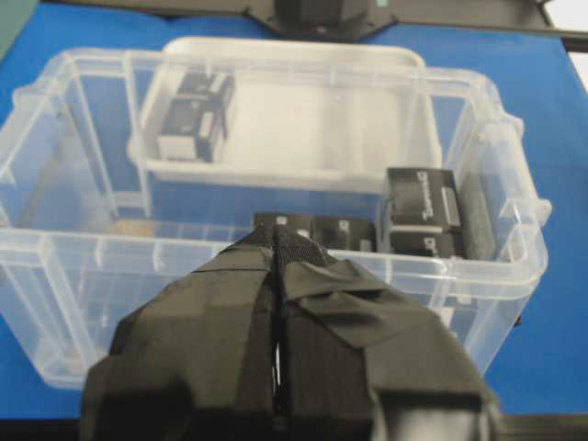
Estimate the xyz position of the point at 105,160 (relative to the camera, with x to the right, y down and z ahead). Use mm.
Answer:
(-145, -46, 476)

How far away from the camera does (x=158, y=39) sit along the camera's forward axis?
2.415ft

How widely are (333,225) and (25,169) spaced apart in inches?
8.99

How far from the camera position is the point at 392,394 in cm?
7.1

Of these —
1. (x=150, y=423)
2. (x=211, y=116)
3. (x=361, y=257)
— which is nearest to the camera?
(x=150, y=423)

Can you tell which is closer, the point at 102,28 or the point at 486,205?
the point at 486,205

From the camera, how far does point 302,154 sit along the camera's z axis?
50.9 centimetres

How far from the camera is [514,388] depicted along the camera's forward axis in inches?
16.16

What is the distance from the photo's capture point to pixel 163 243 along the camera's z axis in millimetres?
301

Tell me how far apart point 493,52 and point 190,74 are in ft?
1.525

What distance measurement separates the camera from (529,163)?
0.585 meters

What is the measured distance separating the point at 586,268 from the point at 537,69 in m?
0.324

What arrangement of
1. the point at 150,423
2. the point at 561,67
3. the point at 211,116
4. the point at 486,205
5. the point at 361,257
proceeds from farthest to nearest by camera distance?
1. the point at 561,67
2. the point at 211,116
3. the point at 486,205
4. the point at 361,257
5. the point at 150,423

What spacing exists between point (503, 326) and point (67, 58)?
0.341 m

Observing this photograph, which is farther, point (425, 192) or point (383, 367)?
point (425, 192)

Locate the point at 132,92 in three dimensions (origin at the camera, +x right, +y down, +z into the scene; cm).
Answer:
(-11.2, -9.3, 43.6)

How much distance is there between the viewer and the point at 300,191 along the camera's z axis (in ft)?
1.699

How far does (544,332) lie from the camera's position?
445 millimetres

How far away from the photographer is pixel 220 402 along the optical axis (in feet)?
0.232

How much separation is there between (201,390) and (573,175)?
58.7cm

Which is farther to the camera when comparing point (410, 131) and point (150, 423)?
point (410, 131)

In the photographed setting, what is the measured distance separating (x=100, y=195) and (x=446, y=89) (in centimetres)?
28.7

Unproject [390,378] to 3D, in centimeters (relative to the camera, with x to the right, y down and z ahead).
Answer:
(1.4, 2.0, 7.3)
